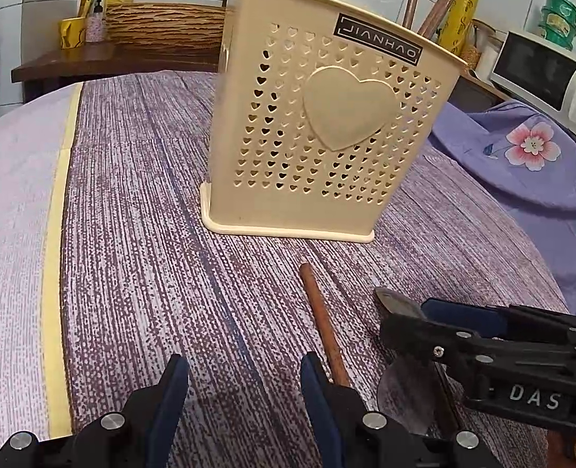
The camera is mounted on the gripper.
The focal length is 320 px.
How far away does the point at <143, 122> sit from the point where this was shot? Somewhere near 321 millimetres.
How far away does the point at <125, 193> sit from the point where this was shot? Somewhere near 214 millimetres.
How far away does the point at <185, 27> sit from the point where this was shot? Somewhere near 622 millimetres.
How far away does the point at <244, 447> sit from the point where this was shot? Somewhere near 110 millimetres.
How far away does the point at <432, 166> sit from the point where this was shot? Somewhere near 471 millimetres.
